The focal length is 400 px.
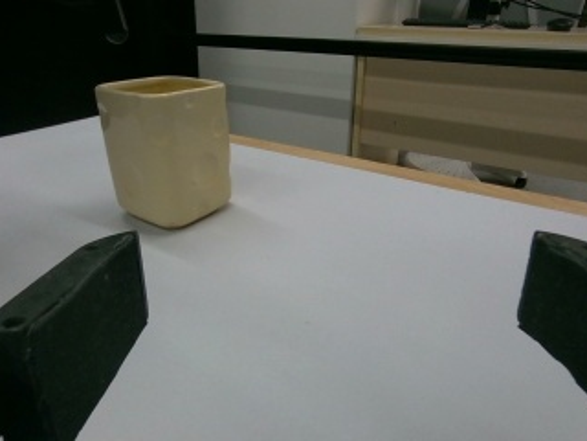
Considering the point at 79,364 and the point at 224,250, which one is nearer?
the point at 79,364

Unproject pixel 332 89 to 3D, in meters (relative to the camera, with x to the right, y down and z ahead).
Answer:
(0.155, -0.512, 1.553)

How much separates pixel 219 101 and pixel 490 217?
0.838 ft

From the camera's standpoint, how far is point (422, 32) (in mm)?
1249

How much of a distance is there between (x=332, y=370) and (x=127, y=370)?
0.339ft

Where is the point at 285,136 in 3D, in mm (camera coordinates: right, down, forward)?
(-35, -370, 1771)

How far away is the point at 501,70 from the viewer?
1.234m

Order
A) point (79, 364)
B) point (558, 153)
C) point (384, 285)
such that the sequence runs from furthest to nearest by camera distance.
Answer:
point (558, 153) > point (384, 285) > point (79, 364)

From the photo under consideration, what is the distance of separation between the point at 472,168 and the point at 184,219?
6.572ft

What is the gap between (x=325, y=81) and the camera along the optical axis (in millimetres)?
1559

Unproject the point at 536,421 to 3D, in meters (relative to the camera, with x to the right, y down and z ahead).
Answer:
(0.109, 0.090, 0.176)

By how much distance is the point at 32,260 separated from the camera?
11.42 inches

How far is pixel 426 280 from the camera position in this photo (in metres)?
0.270

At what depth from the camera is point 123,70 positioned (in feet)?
4.036

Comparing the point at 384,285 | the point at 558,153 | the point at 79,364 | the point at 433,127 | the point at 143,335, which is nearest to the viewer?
the point at 79,364

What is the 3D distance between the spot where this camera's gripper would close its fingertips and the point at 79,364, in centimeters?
6.7

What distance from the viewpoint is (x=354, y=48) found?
3.807 ft

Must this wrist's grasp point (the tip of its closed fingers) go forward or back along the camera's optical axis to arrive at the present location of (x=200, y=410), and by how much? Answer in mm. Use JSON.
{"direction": "forward", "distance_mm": 68}

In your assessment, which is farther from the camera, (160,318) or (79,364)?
(160,318)

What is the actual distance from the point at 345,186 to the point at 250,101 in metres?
1.495

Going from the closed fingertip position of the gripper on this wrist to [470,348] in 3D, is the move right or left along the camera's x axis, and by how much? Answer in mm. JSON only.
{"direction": "right", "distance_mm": 87}

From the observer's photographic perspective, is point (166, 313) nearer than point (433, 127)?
Yes

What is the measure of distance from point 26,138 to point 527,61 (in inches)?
40.09

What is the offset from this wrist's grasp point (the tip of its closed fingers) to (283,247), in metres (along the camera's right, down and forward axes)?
(-0.017, 0.014, 0.196)

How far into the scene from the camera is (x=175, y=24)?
1.375m

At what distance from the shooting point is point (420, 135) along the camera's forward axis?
146.1 cm

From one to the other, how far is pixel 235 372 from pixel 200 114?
0.192 metres
